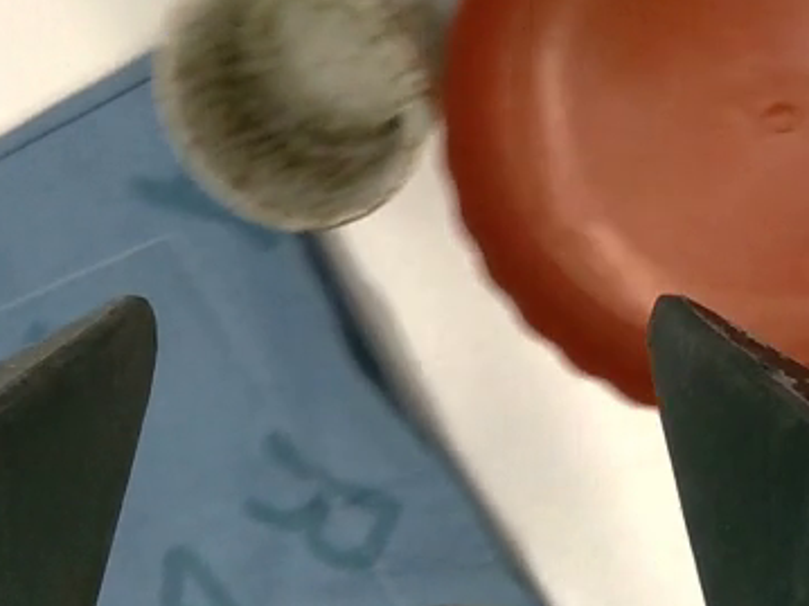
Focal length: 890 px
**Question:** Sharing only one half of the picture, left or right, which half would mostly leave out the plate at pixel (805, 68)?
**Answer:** Left

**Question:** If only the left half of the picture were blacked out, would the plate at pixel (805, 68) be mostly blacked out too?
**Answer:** No

